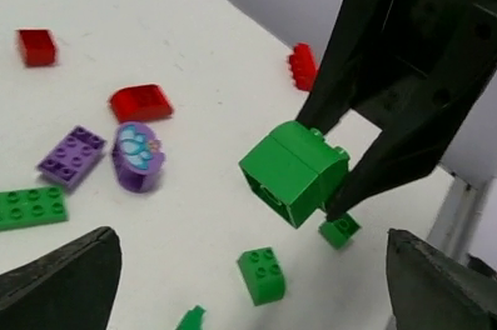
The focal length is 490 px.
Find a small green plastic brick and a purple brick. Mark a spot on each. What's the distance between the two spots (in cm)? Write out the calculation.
Small green plastic brick: pixel (25, 208), depth ≈ 40.6 cm
Purple brick: pixel (68, 164), depth ≈ 43.6 cm
Gap in the image plane ≈ 4.4 cm
Depth gap = 43.6 − 40.6 = 3.0 cm
Total distance = √(gap in the image plane² + depth gap²) = √(4.4² + 3.0²) = 5.3 cm
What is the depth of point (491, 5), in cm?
21.3
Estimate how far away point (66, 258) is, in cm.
11.4
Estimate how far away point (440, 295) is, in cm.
10.2
